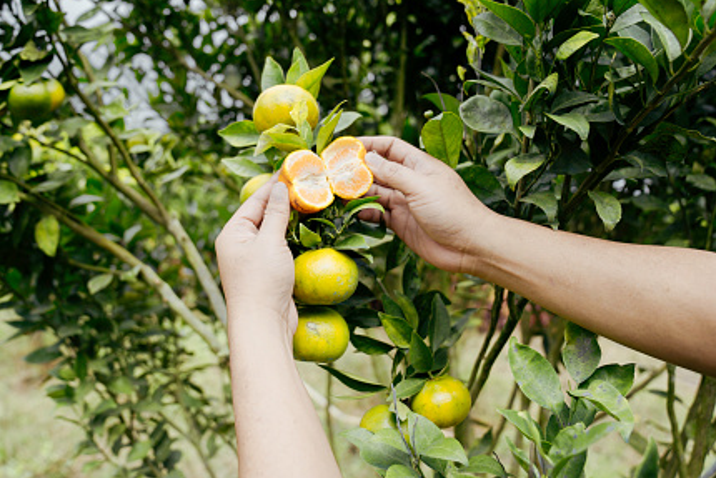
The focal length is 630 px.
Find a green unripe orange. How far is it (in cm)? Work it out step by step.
Position in the image: (323, 277)
Opposite edges: (293, 282), (357, 272)
Span in the image = √((357 − 293)² + (282 − 272)²) = 65 px
Real span ≈ 6.6 cm
Depth = focal length × real span / span in the image = 630 × 6.6 / 65 = 64.0 cm
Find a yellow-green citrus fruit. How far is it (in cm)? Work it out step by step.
Position in the image: (283, 107)
Opposite edges: (253, 112), (315, 100)
Span in the image = √((315 − 253)² + (112 − 100)²) = 63 px
Real span ≈ 6.9 cm
Depth = focal length × real span / span in the image = 630 × 6.9 / 63 = 69.0 cm
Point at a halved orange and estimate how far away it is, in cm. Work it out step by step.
Position in the image: (327, 175)
Opposite edges: (288, 189), (363, 162)
Span in the image = √((363 − 288)² + (189 − 162)²) = 80 px
Real span ≈ 8.6 cm
Depth = focal length × real span / span in the image = 630 × 8.6 / 80 = 67.7 cm
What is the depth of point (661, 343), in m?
0.60
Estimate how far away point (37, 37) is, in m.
0.93
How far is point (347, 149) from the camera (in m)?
0.71
